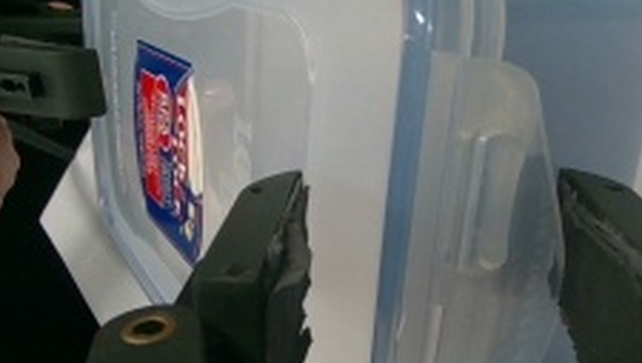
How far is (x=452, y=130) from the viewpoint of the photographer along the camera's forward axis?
0.072m

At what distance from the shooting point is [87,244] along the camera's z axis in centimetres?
42.0

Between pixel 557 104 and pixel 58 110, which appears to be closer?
pixel 557 104

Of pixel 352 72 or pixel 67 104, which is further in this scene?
pixel 67 104

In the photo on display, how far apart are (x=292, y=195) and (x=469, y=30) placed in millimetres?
32

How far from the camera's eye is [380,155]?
79 mm

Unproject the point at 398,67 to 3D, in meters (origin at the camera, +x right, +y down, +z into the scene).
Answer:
(0.009, -0.014, 0.075)

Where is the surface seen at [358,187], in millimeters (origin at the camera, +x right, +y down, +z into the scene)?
(5, 1, 86)

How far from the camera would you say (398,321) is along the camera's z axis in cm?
8.0

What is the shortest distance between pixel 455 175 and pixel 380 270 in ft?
0.054

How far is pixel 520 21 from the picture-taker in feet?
0.264

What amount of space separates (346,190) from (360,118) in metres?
0.011

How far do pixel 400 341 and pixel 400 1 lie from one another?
0.142ft

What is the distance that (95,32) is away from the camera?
24.1 cm

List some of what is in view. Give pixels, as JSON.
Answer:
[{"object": "container", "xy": [261, 58]}]

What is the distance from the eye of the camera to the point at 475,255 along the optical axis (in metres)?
0.080

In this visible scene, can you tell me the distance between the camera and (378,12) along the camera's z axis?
78mm
